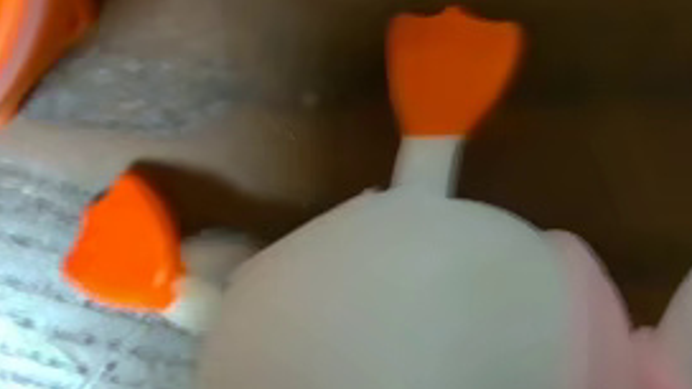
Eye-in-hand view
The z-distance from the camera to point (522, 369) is 8 centimetres.
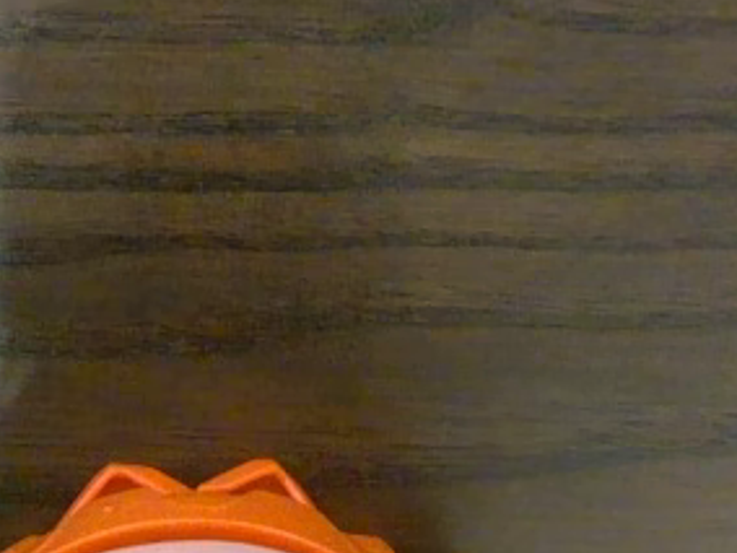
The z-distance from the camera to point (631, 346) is 10 centimetres.
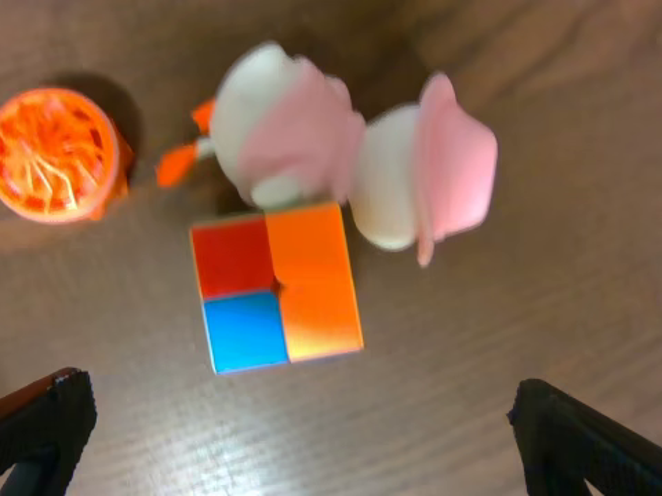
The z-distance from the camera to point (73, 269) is 19 centimetres.
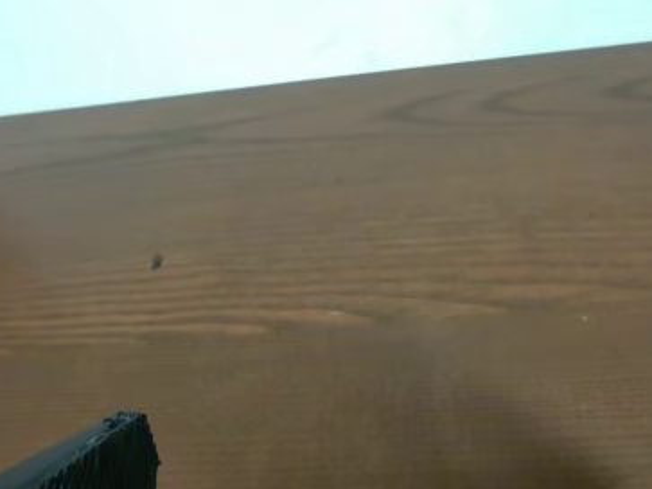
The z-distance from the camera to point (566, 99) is 48 centimetres.
